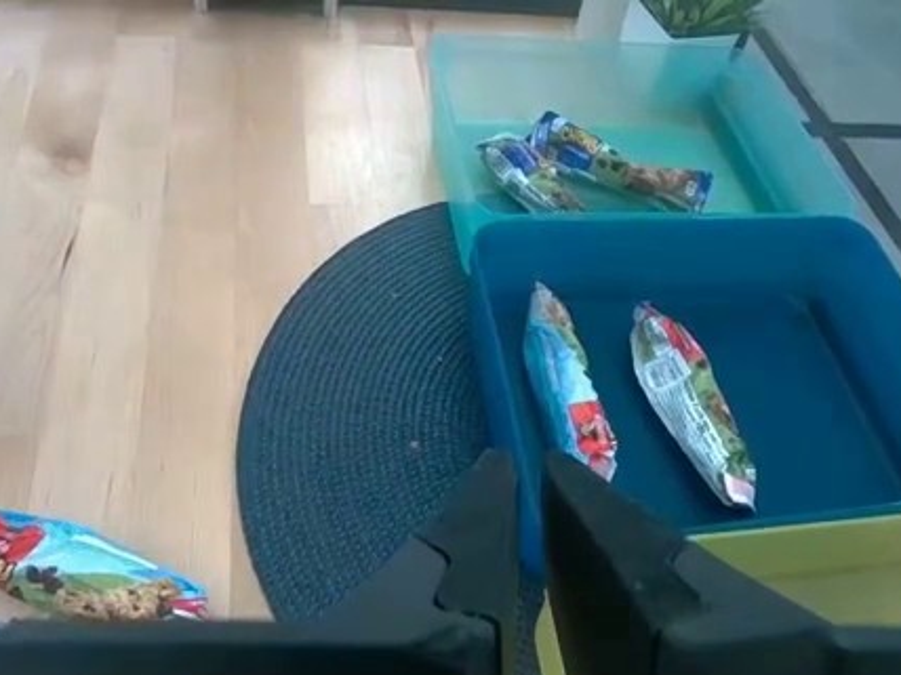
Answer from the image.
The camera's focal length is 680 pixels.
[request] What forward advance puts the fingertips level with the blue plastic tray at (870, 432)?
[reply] 29.2 centimeters.
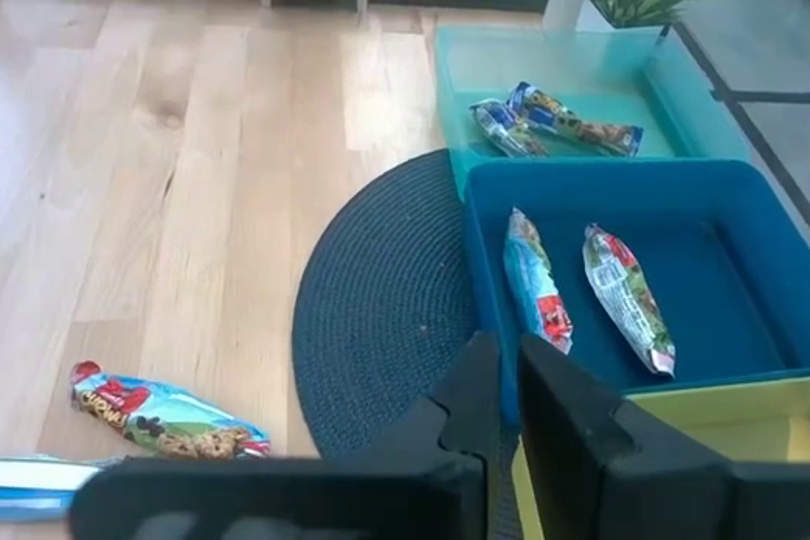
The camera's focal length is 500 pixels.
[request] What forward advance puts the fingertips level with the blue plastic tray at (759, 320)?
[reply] 29.1 centimeters.
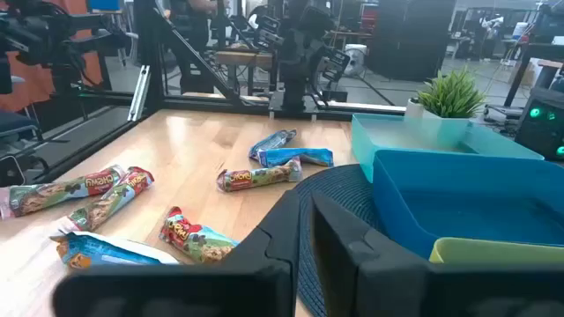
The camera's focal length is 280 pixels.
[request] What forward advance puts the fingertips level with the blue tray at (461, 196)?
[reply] 29.2 centimeters.
